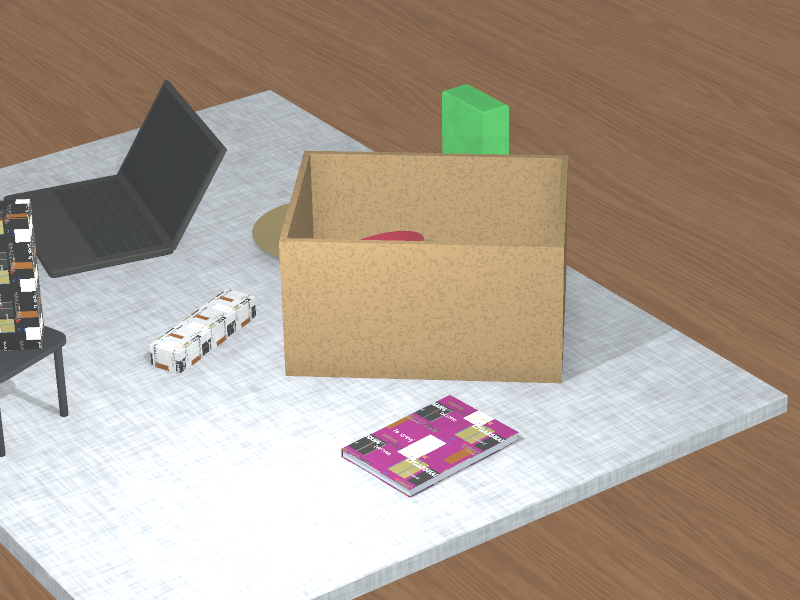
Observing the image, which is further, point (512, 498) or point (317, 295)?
point (317, 295)

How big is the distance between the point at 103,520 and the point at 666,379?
844 millimetres

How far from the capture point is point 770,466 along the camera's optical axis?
4650mm

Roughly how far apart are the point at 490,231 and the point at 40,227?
757mm

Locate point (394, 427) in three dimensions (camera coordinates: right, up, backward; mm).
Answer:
(-8, -177, -3199)

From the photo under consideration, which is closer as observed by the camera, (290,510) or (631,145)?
(290,510)

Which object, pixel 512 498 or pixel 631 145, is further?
pixel 631 145

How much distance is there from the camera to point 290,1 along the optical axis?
693.3 cm

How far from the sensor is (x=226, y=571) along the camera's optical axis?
2.930 metres

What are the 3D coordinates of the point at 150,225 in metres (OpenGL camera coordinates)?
(-0.406, 0.121, -3.758)

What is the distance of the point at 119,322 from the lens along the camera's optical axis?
3503 millimetres

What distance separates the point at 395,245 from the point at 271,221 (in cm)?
56.4

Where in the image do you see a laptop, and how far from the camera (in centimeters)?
(131, 197), 385.2 centimeters

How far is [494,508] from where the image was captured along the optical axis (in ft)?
9.984

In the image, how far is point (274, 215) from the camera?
377.4cm

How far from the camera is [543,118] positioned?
6.155 metres

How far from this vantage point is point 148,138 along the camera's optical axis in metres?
3.873

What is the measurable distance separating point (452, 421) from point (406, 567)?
0.314 metres
